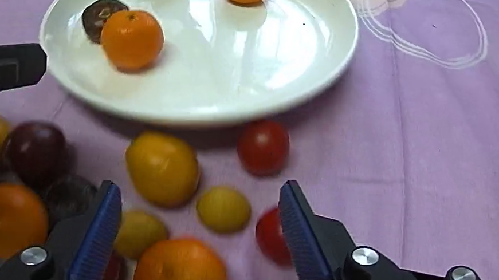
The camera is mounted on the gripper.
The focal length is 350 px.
- Which border of the frame, right or left, lies furthest from the small orange @ (x=130, y=35)? Answer in JSON.
- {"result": "right"}
- If the camera rolled a half turn around its lens axis, which side of the image would the small orange @ (x=130, y=35) be on, right or left? Answer in JSON.
- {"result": "right"}
